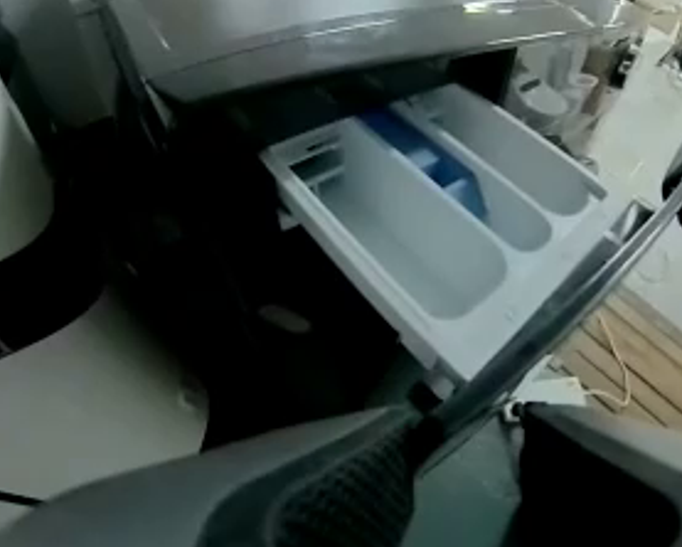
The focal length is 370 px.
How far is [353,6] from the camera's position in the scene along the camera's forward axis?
8.29 inches

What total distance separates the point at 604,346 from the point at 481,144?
1.259 meters

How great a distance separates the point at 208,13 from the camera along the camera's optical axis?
0.200m

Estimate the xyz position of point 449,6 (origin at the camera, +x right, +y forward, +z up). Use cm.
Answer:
(6.8, 22.1, 19.6)

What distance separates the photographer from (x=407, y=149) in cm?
17.6

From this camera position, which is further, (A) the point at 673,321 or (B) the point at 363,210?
(A) the point at 673,321

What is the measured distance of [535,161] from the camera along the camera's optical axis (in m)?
0.191

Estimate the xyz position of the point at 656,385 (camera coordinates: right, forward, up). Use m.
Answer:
(1.078, 0.991, -0.450)

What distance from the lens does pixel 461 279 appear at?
0.156 m

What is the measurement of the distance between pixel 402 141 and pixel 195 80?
0.101 meters

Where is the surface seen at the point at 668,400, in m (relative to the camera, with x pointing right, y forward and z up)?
(1.107, 0.954, -0.504)

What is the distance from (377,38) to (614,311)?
1.454 meters

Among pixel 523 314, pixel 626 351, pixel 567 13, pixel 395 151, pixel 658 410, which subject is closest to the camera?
pixel 523 314

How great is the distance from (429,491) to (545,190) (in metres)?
0.813

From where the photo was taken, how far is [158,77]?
0.502 feet

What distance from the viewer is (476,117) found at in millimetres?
222

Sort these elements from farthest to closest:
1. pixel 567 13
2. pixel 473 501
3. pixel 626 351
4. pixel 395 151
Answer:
1. pixel 626 351
2. pixel 473 501
3. pixel 567 13
4. pixel 395 151

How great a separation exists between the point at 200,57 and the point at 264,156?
56 millimetres

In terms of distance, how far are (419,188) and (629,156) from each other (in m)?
2.627

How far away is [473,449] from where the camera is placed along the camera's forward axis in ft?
2.659

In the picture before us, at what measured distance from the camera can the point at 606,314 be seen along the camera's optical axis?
45.99 inches

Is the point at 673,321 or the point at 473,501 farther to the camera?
the point at 673,321

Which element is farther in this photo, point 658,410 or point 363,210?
point 658,410
